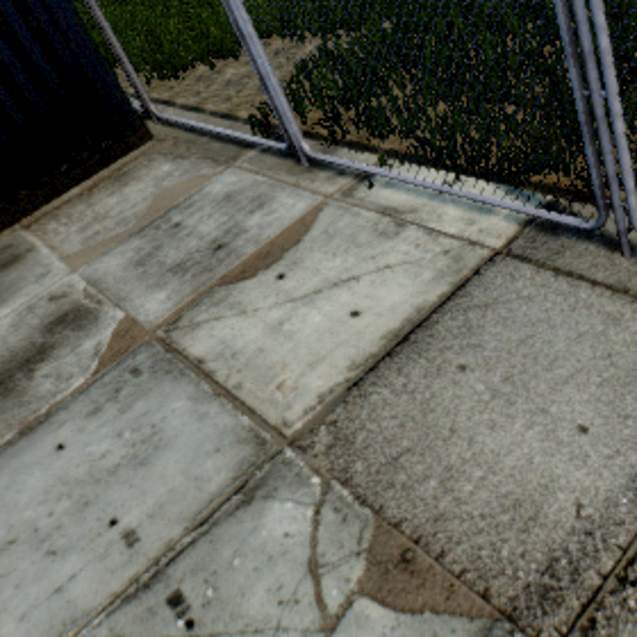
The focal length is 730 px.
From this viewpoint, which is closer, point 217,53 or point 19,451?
point 19,451

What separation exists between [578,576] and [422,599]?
72 cm

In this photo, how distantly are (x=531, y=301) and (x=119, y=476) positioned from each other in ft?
9.45

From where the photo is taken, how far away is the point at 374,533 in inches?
151

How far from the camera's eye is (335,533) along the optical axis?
155 inches

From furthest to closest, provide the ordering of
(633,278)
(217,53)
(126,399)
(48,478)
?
(217,53), (126,399), (48,478), (633,278)

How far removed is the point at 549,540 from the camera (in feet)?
11.2

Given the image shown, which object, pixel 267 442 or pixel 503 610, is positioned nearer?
pixel 503 610

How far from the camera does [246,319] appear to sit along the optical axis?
5.74 meters

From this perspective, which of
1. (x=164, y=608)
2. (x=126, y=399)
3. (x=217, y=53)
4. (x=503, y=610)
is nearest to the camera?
(x=503, y=610)

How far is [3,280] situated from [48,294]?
99 cm

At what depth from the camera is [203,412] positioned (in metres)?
5.10

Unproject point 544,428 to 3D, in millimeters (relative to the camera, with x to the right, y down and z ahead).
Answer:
(1218, 573, 3861)

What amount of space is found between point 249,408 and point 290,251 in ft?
5.82

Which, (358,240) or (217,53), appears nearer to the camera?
(358,240)

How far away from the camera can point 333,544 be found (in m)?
3.89

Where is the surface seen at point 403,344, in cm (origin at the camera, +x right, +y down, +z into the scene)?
(58, 15, 480)

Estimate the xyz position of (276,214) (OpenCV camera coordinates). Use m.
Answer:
(-0.37, -1.00, 6.87)

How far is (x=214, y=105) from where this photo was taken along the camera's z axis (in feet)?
34.7

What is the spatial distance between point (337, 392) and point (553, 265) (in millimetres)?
1679

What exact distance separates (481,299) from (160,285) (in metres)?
3.11

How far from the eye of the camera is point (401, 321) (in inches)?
196

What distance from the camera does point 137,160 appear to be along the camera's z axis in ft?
31.0
